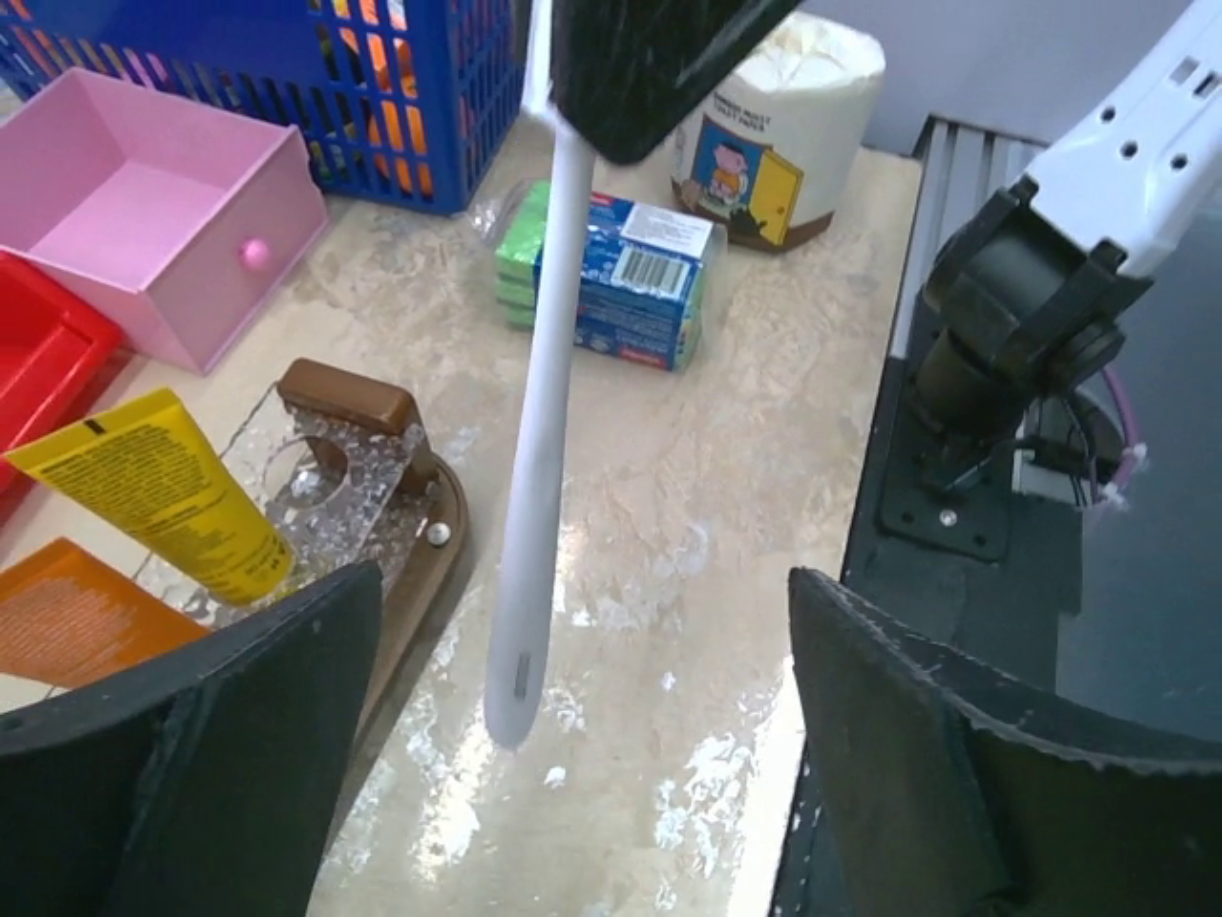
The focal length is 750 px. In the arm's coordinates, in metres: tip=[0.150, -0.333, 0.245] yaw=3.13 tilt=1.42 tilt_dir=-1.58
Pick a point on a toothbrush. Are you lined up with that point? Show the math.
Toothbrush: at (520, 640)
Spot straight below the gripper: (593, 792)
Gap right in the picture ≈ -0.015 m
Gap up in the picture ≈ -0.001 m
Picture right, in the arm's axes = (cos(yaw), sin(yaw)) = (cos(3.13), sin(3.13)) = (-1.000, 0.012)
Picture up, in the arm's axes = (-sin(yaw), cos(yaw)) = (-0.012, -1.000)
Move = gap right × picture right + gap up × picture up = -0.015 × (-1.000, 0.012) + (-0.001) × (-0.012, -1.000) = (0.015, 0.001) m
Target = tip + move = (0.150, -0.333) + (0.015, 0.001) = (0.165, -0.332) m
Distance to move = √(0.015² + 0.001²) = 0.015 m
Lined up (within 0.02 m)? 0.015 < 0.02, so yes
